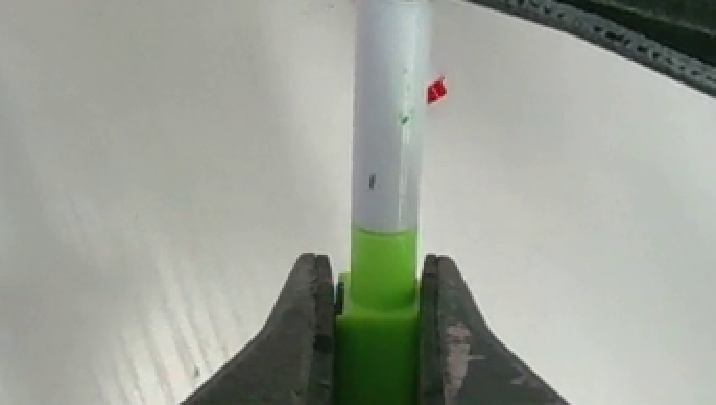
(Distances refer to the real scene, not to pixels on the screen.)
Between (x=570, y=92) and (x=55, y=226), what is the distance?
16.5 cm

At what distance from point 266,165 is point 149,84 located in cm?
3.7

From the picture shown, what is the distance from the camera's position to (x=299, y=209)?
0.798 ft

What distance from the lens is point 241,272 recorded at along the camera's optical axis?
0.234 meters

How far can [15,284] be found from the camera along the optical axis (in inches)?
8.23

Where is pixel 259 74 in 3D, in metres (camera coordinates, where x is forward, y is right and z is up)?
(0.241, -0.026, 0.034)

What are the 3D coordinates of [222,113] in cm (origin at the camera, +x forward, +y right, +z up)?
(23.5, -3.5, 2.3)

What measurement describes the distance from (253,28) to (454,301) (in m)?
0.141

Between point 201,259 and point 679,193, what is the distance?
0.173 m

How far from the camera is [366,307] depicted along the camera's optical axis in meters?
0.114

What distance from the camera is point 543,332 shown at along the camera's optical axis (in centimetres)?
27.9

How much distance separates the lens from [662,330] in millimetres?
302

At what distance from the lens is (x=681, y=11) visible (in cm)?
9.8

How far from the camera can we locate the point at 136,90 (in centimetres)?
22.5

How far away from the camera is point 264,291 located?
0.237 metres

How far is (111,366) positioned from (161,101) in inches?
2.58

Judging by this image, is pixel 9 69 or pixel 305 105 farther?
pixel 305 105

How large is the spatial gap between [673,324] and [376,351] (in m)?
0.219

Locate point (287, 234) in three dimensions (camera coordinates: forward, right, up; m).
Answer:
(0.241, -0.018, -0.008)
